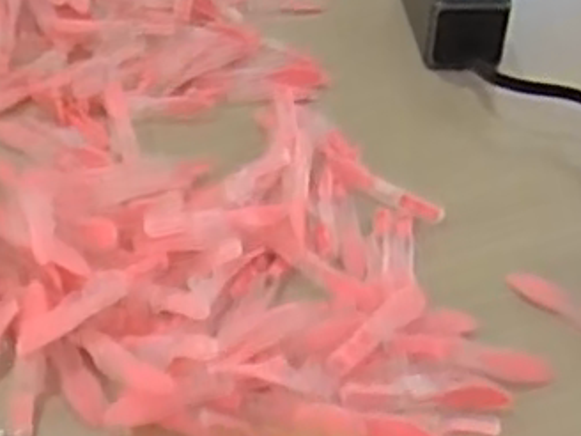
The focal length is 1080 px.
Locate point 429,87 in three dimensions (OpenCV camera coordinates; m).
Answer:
(0.089, -0.083, 0.693)

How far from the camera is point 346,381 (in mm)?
466

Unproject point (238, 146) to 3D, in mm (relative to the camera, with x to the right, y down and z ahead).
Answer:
(-30, -42, 640)

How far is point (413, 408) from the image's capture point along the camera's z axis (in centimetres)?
46.5

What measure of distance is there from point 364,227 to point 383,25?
8.71 inches

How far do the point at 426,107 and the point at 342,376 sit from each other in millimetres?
266

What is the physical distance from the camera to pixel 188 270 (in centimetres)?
51.9

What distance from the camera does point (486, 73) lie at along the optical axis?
0.682 meters

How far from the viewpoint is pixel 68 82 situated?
652 mm

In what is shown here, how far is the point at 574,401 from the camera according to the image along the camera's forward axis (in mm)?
485

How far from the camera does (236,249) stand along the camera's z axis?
1.715 ft

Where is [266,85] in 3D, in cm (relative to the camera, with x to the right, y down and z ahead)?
(-1.5, -8.1, 67.1)

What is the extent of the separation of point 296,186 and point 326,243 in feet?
0.124

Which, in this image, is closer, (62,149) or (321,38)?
(62,149)

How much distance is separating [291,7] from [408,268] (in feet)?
0.930

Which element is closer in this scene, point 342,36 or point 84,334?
point 84,334

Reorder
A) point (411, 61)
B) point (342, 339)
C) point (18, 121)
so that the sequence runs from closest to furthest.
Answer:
point (342, 339) → point (18, 121) → point (411, 61)

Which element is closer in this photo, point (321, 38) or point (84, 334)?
point (84, 334)

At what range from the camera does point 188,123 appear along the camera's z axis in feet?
2.136

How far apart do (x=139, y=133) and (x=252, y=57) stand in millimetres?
99

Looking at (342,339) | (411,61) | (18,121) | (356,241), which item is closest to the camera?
(342,339)

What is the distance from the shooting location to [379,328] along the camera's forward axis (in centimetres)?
49.3

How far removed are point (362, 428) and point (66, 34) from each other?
1.149 feet
